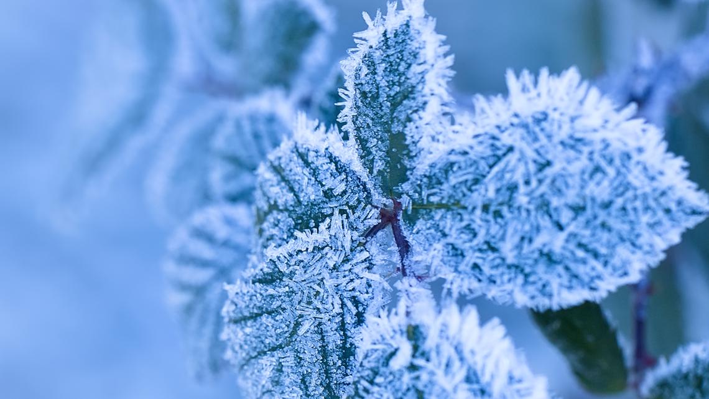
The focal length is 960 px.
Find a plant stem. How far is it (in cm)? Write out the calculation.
Pixel: (641, 331)
Edge pixels: (638, 396), (645, 274)
Apparent span = √((645 - 638)² + (396 - 274)²) = 122 px
Real span ≈ 1.6 cm
Distance from the camera = focal length × real span / apparent span = 960 × 1.6 / 122 = 12.6 cm
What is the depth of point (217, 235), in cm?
12.4
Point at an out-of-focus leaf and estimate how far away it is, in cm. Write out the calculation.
Pixel: (207, 277)
Edge pixels: (196, 374), (217, 206)
Apparent span = √((217 - 196)² + (374 - 206)²) = 169 px
Real span ≈ 2.2 cm
Distance from the camera = focal length × real span / apparent span = 960 × 2.2 / 169 = 12.5 cm
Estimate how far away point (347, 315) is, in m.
0.09
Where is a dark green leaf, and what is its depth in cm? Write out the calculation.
Pixel: (587, 346)
Edge pixels: (557, 310), (624, 389)
Apparent span = √((624 - 557)² + (389 - 310)²) = 104 px
Real span ≈ 1.2 cm
Distance from the camera = focal length × real span / apparent span = 960 × 1.2 / 104 = 11.1 cm
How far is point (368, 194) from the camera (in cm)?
9.3
